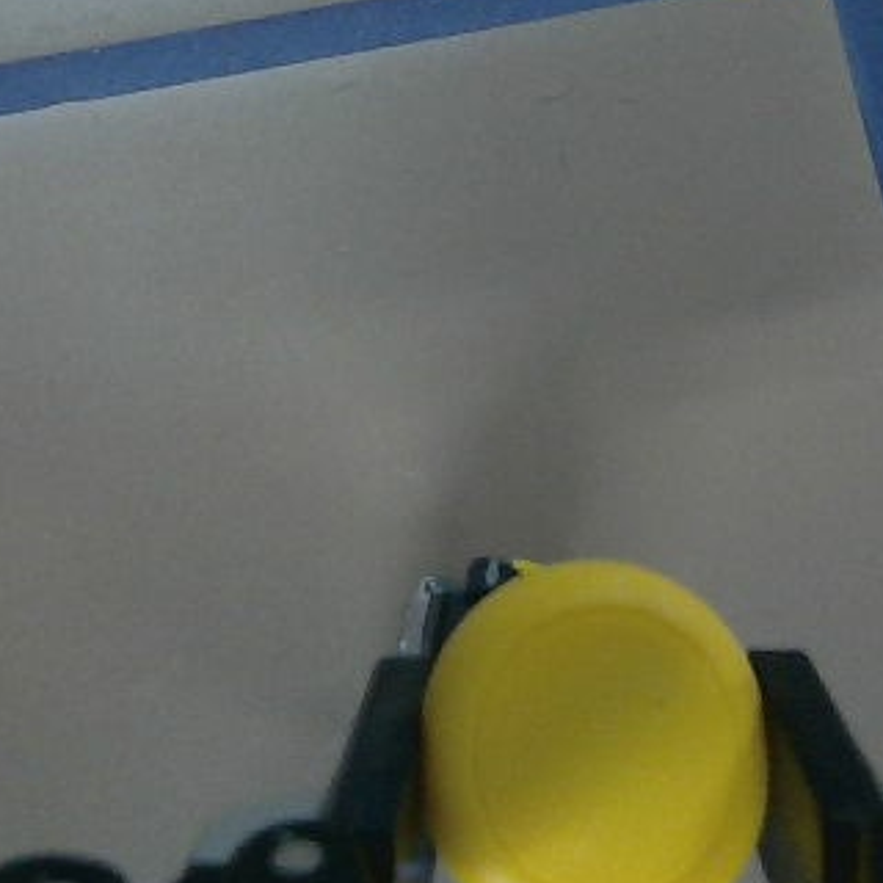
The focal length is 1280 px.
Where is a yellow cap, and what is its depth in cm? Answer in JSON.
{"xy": [591, 702], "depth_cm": 14.5}
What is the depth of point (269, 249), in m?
0.237
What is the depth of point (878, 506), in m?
0.229
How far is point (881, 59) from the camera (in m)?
0.242
